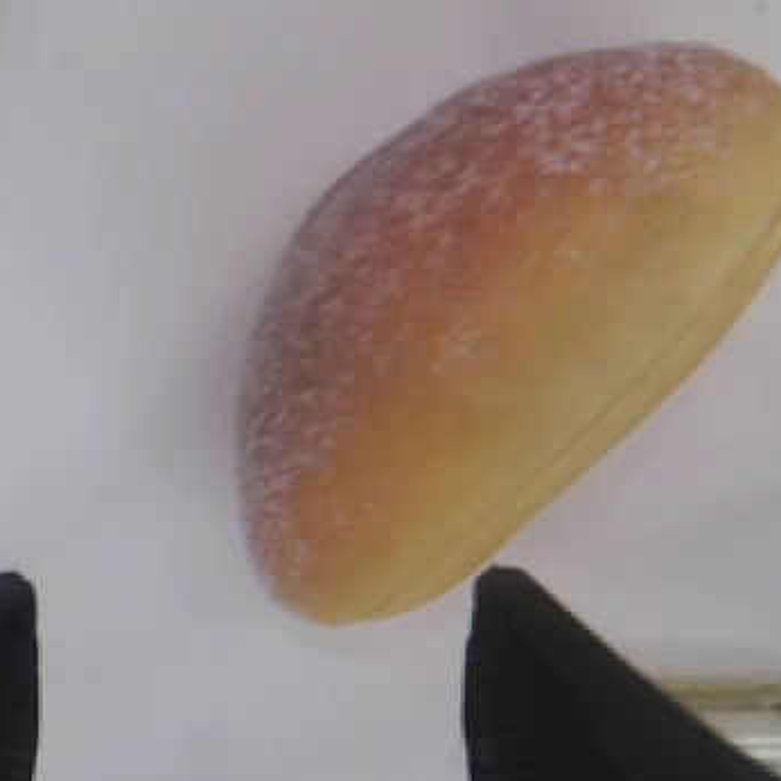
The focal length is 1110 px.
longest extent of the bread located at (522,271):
12.0 centimetres.
